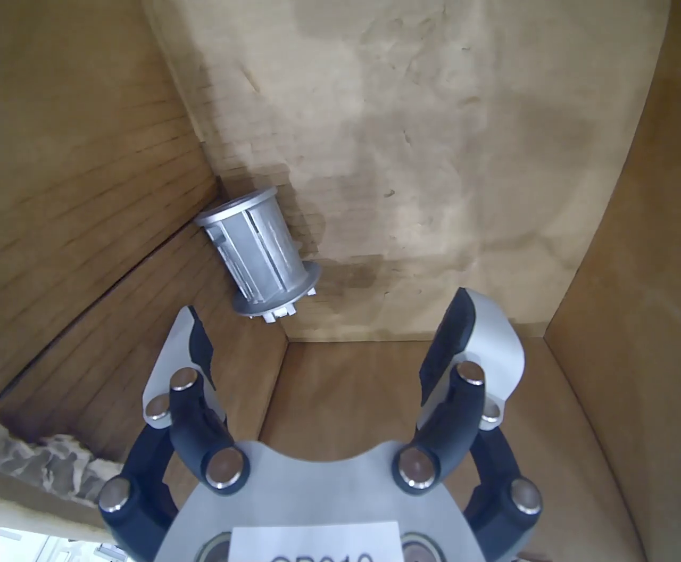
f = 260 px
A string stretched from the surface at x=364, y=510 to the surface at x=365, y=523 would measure 0.2 centimeters.
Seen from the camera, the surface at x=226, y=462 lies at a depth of 6.1 centimeters.
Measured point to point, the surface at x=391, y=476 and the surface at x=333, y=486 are 1.4 centimeters apart.
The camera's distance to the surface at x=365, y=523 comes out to 5.5 centimeters.
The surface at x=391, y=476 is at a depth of 6.1 centimeters.
